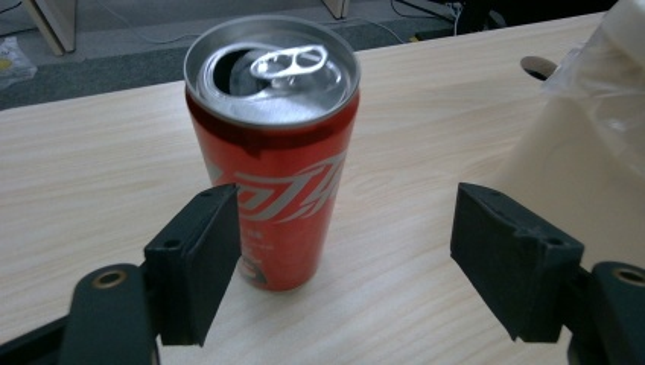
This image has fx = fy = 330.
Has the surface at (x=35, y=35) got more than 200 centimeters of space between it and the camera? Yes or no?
No

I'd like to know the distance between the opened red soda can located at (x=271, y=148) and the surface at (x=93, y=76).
About 145.9 centimeters

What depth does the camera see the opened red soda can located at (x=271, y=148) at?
About 9.6 centimeters

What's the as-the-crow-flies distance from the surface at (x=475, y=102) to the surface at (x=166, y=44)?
About 140.9 centimeters

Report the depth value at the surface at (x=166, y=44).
About 137.7 centimeters

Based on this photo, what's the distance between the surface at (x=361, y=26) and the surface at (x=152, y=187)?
About 157.3 centimeters

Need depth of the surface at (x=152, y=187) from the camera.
About 24.0 centimeters

